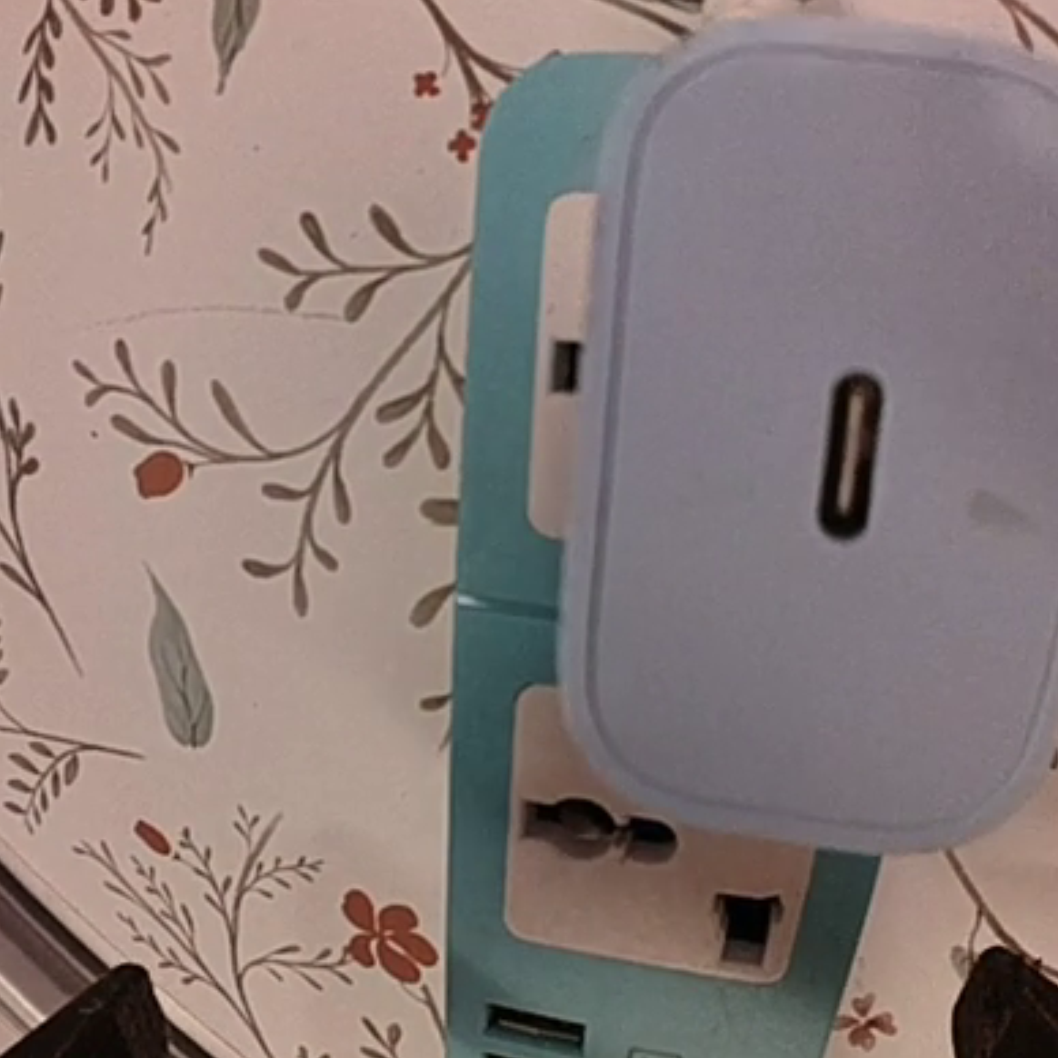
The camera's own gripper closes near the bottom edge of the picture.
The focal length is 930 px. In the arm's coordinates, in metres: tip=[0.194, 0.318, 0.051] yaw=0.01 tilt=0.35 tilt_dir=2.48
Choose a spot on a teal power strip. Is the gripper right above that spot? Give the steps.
Teal power strip: pixel (683, 988)
Spot straight below the gripper: (584, 968)
Offset right in the image ≈ 0.012 m
Offset up in the image ≈ -0.001 m
Image right, in the arm's axes = (cos(yaw), sin(yaw)) = (cos(0.01), sin(0.01)) = (1.000, 0.010)
Image up, in the arm's axes = (-sin(yaw), cos(yaw)) = (-0.010, 1.000)
Move = offset right × image right + offset up × image up = 0.012 × (1.000, 0.010) + (-0.001) × (-0.010, 1.000) = (0.012, -0.001) m
Goal = tip + move = (0.194, 0.318) + (0.012, -0.001) = (0.206, 0.317) m
Length of the move = √(0.012² + (-0.001)²) = 0.012 m
Lined up (within 0.02 m)? 0.012 < 0.02, so yes
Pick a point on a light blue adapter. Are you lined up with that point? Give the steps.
Light blue adapter: pixel (860, 443)
Spot straight below the gripper: (584, 968)
Offset right in the image ≈ 0.025 m
Offset up in the image ≈ 0.067 m
Image right, in the arm's axes = (cos(yaw), sin(yaw)) = (cos(0.01), sin(0.01)) = (1.000, 0.010)
Image up, in the arm's axes = (-sin(yaw), cos(yaw)) = (-0.010, 1.000)
Move = offset right × image right + offset up × image up = 0.025 × (1.000, 0.010) + 0.067 × (-0.010, 1.000) = (0.024, 0.067) m
Goal = tip + move = (0.194, 0.318) + (0.024, 0.067) = (0.218, 0.385) m
Length of the move = √(0.024² + 0.067²) = 0.071 m
Lined up (within 0.02 m)? 0.071 ≥ 0.02, so no
